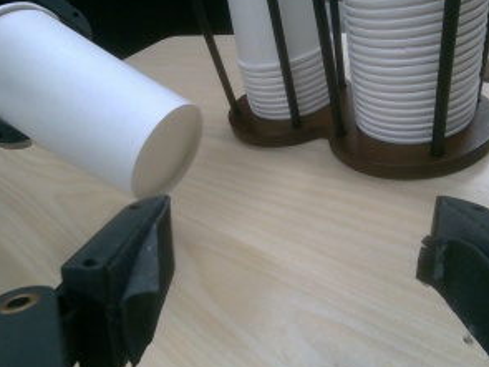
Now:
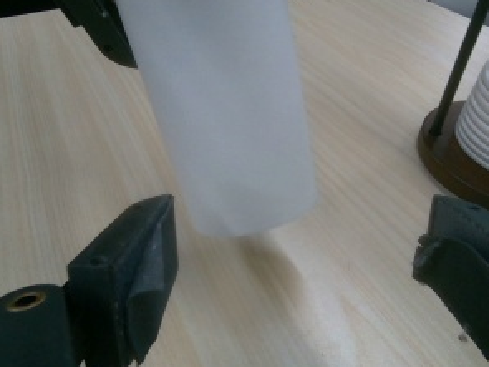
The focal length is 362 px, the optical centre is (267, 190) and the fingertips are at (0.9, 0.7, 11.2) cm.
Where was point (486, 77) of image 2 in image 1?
[238, 62]
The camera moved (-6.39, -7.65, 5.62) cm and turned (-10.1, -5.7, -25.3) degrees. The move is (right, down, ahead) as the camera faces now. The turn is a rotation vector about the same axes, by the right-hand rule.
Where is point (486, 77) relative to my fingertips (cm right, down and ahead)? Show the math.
Same point in image 1: (238, 62)
Lens distortion: small
Without the rotation = (238, 62) rotated by (10.1, 5.7, 25.3) degrees = (349, -6)
Shift in x = 349 - 486 = -137 px
Pixels from centre = 349 - 267 = 82 px
Depth = (focal length * move right - pixels from centre * move ahead) / shift = (362 * (-6.39) - 82 * 5.62) / (-137) = (-2313.18 - 460.84) / (-137) = -2774.02 / (-137) = 20.2 cm
Right of the camera = (x - centre x) * depth / focal length = (486 - 267) * 20.2 / 362 = 12.2 cm
Down from the camera = (y - centre y) * depth / focal length = (77 - 190) * 20.2 / 362 = -6.3 cm
Offset = (right, down, depth) - fingertips = (12.2, -6.3, 20.2) - (0.9, 0.7, 11.2) = (11.3, -7.0, 9.0) cm
Between the fingers? no
